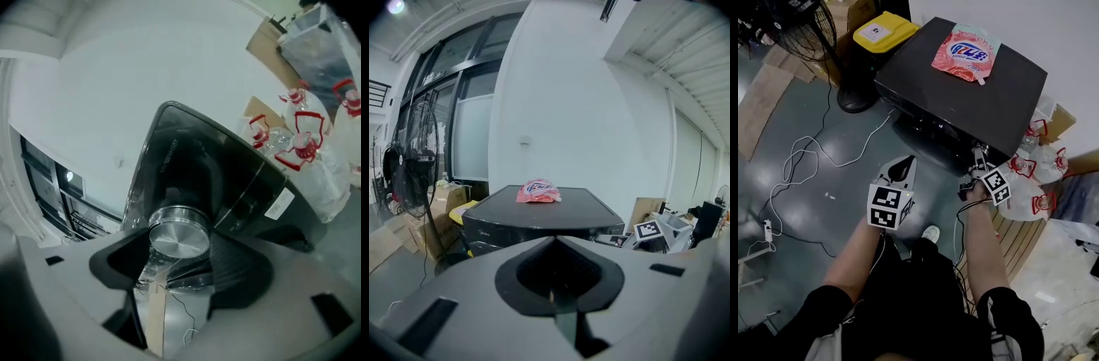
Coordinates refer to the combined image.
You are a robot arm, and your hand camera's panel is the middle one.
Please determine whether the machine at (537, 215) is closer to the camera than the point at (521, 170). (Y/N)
Y

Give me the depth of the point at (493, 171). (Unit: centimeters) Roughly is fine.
The camera is separated from the point at (493, 171) by 101 centimeters.

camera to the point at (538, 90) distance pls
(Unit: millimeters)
The point at (538, 90) lies at roughly 872 millimeters from the camera.

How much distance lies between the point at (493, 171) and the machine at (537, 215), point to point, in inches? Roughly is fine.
The segment joining the point at (493, 171) and the machine at (537, 215) has a length of 34 inches.

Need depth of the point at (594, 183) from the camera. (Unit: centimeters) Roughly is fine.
The distance from the camera to the point at (594, 183) is 104 centimeters.

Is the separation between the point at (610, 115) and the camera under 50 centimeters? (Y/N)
N

